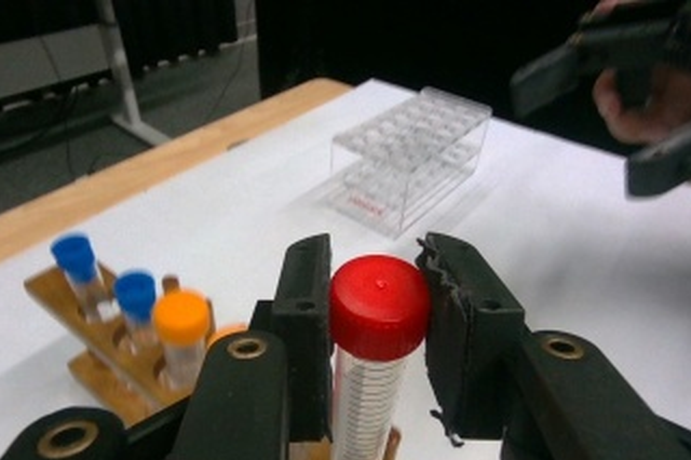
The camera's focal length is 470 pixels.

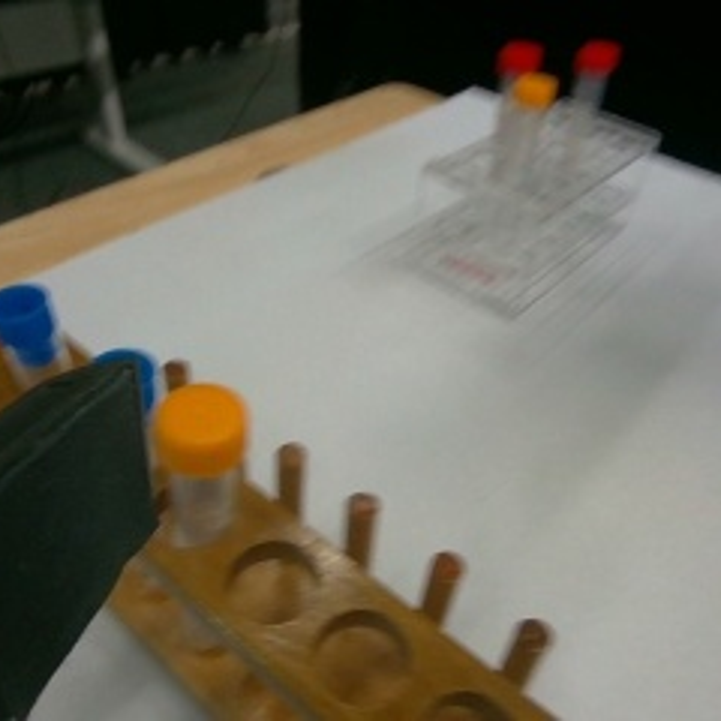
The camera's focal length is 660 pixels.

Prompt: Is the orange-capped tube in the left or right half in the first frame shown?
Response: Left

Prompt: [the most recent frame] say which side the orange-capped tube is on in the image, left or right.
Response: Left

